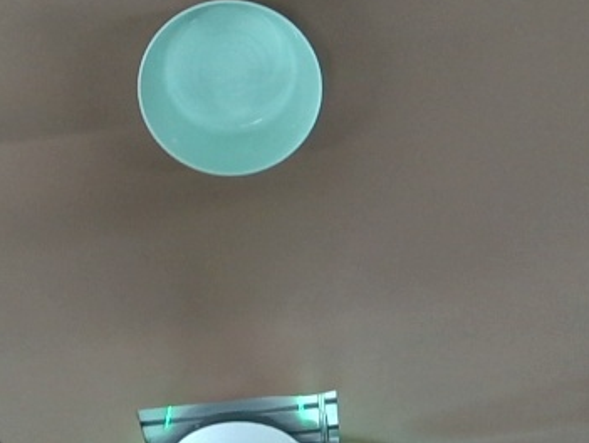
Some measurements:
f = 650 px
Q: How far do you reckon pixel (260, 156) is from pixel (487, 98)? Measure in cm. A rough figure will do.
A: As the crow flies, pixel (260, 156) to pixel (487, 98) is 17 cm.
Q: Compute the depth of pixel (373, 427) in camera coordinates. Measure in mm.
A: The camera sees pixel (373, 427) at a depth of 679 mm.
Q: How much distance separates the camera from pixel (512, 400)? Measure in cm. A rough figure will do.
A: Measured from the camera, pixel (512, 400) is 67 cm away.
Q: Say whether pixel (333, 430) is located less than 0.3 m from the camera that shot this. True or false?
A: False.
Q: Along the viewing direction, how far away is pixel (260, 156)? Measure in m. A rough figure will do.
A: The distance from the camera to pixel (260, 156) is 0.46 m.
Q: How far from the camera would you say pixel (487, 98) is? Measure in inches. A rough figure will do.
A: From the viewpoint of this photo, pixel (487, 98) is 19 in away.
